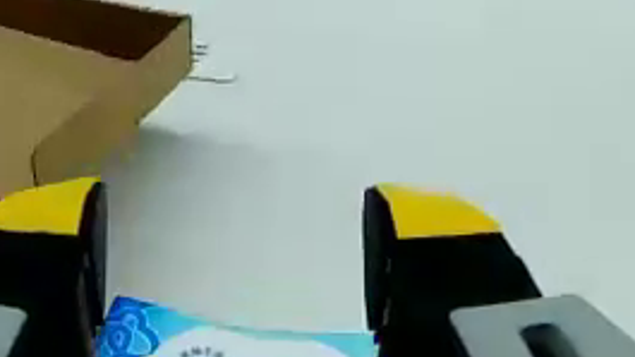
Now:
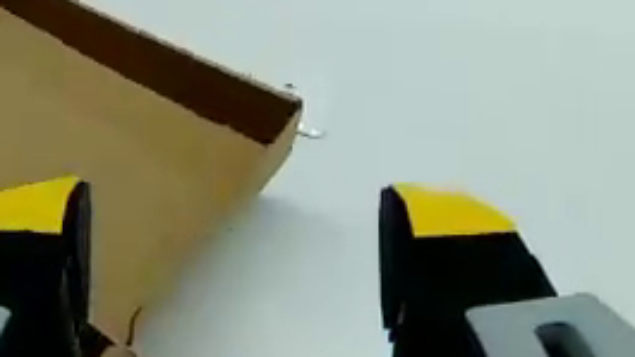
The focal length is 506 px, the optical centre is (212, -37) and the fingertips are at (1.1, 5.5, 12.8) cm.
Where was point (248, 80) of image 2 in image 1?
[146, 10]
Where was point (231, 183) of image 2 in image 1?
[134, 99]
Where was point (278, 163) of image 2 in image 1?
[180, 75]
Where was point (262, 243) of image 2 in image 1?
[185, 172]
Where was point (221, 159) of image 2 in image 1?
[126, 81]
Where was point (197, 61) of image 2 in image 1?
[105, 3]
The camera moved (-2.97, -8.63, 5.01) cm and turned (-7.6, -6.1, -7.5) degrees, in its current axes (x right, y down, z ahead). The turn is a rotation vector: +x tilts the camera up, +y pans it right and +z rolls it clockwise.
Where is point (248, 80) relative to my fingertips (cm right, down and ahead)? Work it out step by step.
Same point in image 1: (146, 10)
Lens distortion: small
Without the rotation = (146, 10) rotated by (7.6, 6.1, 7.5) degrees = (199, -63)
Shift in y = -63 - 80 = -143 px
Pixels from centre = -63 - (-37) = -26 px
Depth = (focal length * move down - pixels from centre * move ahead) / shift = (506 * (-8.63) - (-26) * 5.01) / (-143) = (-4366.78 - (-130.26)) / (-143) = -4236.52 / (-143) = 29.6 cm
Right of the camera = (x - centre x) * depth / focal length = (248 - 212) * 29.6 / 506 = 2.1 cm
Down from the camera = (y - centre y) * depth / focal length = (80 - (-37)) * 29.6 / 506 = 6.8 cm
Offset = (right, down, depth) - fingertips = (2.1, 6.8, 29.6) - (1.1, 5.5, 12.8) = (1.0, 1.3, 16.8) cm
Between the fingers? no
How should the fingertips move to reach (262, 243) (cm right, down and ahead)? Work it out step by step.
Same point in image 1: (185, 172)
Lens distortion: too large to triangulate
Estimated depth ≈ 29.5 cm
Right of the camera ≈ 3.3 cm
Down from the camera ≈ 18.4 cm
Offset = (right, down, depth) - fingertips = (3.3, 18.4, 29.5) - (1.1, 5.5, 12.8) = (2.2, 12.9, 16.7) cm
Between the fingers? no
